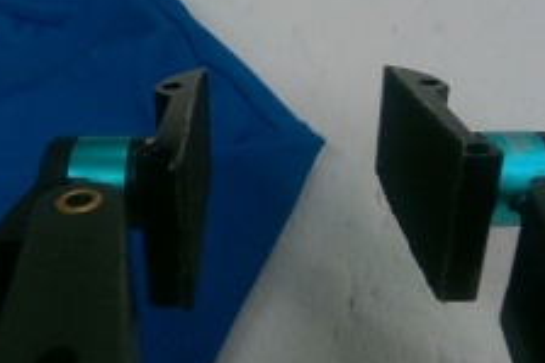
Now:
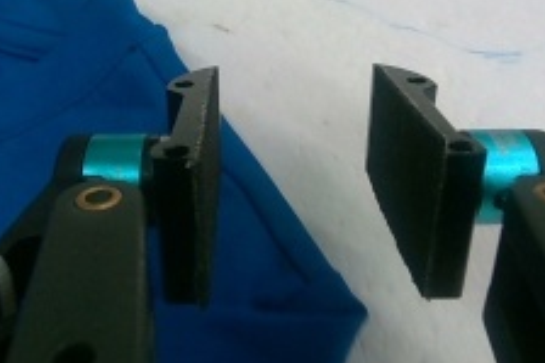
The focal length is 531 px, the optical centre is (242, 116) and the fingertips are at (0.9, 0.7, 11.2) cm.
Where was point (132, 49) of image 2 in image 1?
out of view
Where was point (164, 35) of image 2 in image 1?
out of view
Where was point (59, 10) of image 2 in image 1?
out of view
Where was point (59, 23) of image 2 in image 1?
out of view
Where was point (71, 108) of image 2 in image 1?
[97, 46]
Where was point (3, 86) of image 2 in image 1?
[45, 45]
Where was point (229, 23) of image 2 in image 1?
out of view
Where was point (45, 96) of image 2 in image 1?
[76, 41]
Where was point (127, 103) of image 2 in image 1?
[139, 32]
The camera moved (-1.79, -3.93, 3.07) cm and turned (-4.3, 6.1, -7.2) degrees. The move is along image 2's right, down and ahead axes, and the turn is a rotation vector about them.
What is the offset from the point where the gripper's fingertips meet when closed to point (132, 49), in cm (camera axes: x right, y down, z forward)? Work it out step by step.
Match in image 1: out of view, so can't triangulate
Estimated depth ~ 12.6 cm
Right of the camera = (x - centre x) * depth / focal length = (132 - 242) * 12.6 / 531 = -2.6 cm
Down from the camera = (y - centre y) * depth / focal length = (49 - 116) * 12.6 / 531 = -1.6 cm
From the fingertips = (right, down, depth) - fingertips = (-2.6, -1.6, 12.6) - (0.9, 0.7, 11.2) = (-3.5, -2.3, 1.4) cm
Is that point where the fingertips would close? no
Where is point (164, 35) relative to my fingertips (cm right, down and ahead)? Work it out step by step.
Match in image 1: out of view, so can't triangulate
Estimated depth ~ 12.9 cm
Right of the camera = (x - centre x) * depth / focal length = (164 - 242) * 12.9 / 531 = -1.9 cm
Down from the camera = (y - centre y) * depth / focal length = (35 - 116) * 12.9 / 531 = -2.0 cm
From the fingertips = (right, down, depth) - fingertips = (-1.9, -2.0, 12.9) - (0.9, 0.7, 11.2) = (-2.8, -2.7, 1.7) cm
Is that point where the fingertips would close? no
